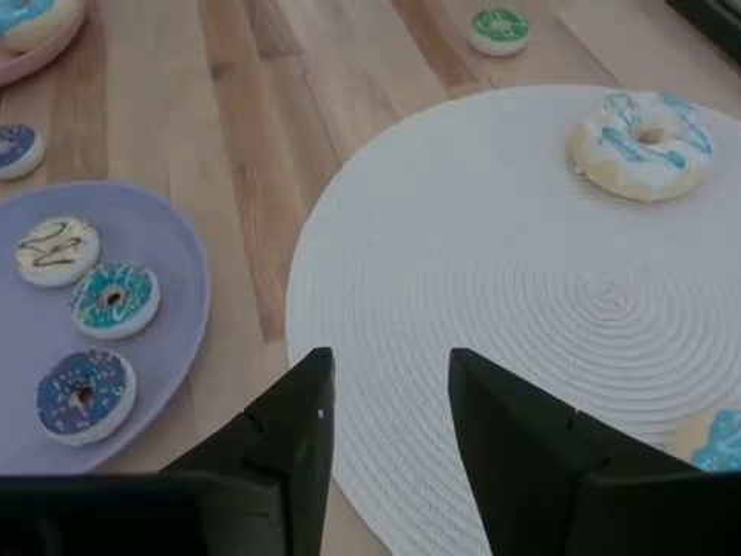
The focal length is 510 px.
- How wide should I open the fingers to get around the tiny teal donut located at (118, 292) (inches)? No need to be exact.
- Edge to edge, the tiny teal donut located at (118, 292) spans 2 inches.
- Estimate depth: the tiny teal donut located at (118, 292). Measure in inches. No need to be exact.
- From where the picture was taken, the tiny teal donut located at (118, 292) is about 11 inches away.
